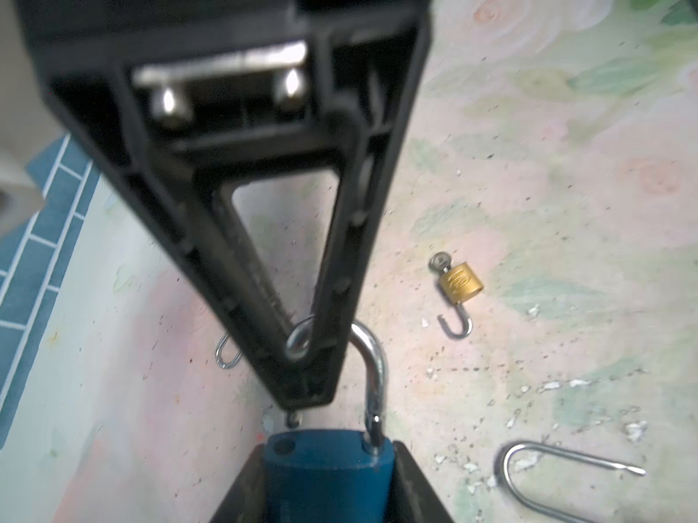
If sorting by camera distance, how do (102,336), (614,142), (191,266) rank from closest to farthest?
(191,266)
(614,142)
(102,336)

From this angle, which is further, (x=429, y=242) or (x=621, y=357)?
(x=429, y=242)

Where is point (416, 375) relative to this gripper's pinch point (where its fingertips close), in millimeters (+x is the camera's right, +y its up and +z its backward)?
(51, -12, -103)

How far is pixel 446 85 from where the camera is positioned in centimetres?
27.8

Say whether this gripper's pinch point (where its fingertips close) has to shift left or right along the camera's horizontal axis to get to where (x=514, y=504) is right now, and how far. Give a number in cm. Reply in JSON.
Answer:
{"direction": "right", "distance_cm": 9.4}

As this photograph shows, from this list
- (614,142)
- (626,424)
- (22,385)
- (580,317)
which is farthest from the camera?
(22,385)

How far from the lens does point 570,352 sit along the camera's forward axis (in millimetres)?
170

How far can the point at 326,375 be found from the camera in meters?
0.073

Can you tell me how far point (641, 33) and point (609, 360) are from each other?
214mm

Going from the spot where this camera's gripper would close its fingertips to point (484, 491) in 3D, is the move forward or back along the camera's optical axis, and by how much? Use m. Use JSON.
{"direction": "forward", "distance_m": 0.067}

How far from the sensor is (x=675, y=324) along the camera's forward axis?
0.160m

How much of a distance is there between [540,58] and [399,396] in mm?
264

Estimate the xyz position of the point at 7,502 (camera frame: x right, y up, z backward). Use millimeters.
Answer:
(-397, -259, -288)

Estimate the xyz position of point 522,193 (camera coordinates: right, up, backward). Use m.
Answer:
(0.118, 0.042, -0.215)

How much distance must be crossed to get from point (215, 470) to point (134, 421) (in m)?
0.118

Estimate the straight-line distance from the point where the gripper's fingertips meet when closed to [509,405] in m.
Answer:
0.128

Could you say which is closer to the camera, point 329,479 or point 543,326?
point 329,479

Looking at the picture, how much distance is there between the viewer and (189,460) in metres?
0.226

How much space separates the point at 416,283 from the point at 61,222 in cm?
57.7

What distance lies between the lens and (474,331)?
0.190 meters

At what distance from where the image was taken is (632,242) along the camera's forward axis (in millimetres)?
181

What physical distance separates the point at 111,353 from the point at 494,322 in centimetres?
39.2

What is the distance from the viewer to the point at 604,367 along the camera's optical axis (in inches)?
6.39

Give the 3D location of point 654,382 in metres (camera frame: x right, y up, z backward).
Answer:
(0.151, -0.057, -0.154)

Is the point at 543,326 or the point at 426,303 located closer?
the point at 543,326

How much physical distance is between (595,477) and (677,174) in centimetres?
16.4

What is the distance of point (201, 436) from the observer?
0.230 metres
